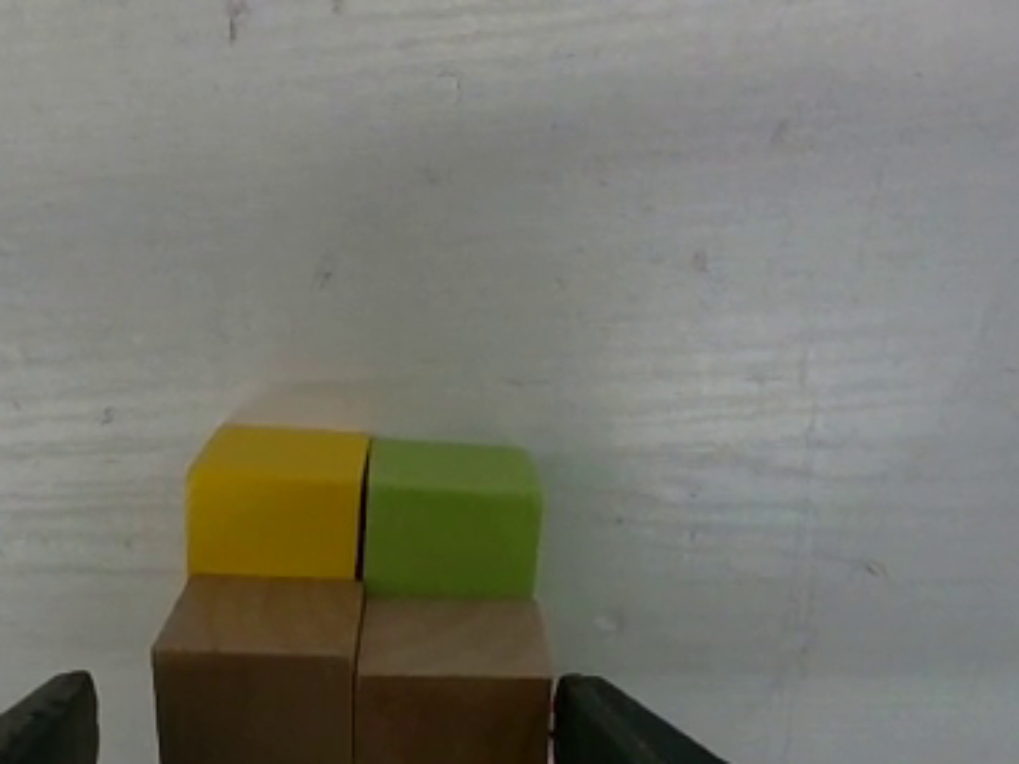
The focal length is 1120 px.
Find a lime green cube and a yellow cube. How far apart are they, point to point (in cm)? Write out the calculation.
Lime green cube: pixel (452, 518), depth: about 15.4 cm
Yellow cube: pixel (279, 501), depth: about 15.4 cm
Offset in the image plane: about 2.4 cm
Depth offset = 15.4 - 15.4 = 0.0 cm
Total distance = sqrt(offset in the image plane^2 + depth offset^2) = sqrt(2.4^2 + 0.0^2) = 2.4 cm
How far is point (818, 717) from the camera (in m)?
0.184
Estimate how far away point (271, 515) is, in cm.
15.5
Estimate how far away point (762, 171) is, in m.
0.156
